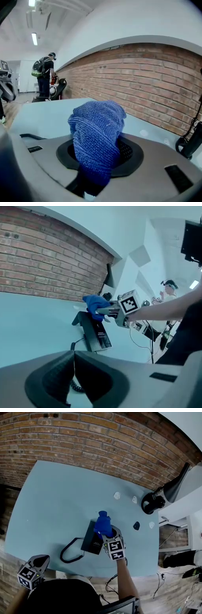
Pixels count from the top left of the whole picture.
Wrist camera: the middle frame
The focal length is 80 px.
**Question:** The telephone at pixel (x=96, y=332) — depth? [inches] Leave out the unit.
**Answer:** 14.8

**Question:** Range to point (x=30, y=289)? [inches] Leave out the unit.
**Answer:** 20.6

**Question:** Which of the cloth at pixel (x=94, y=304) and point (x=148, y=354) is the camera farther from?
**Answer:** point (x=148, y=354)

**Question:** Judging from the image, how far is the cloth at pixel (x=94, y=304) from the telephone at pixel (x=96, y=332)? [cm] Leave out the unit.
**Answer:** 12.6

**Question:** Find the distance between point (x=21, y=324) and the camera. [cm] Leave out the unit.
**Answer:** 24.8

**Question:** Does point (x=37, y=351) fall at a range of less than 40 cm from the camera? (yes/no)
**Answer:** Yes

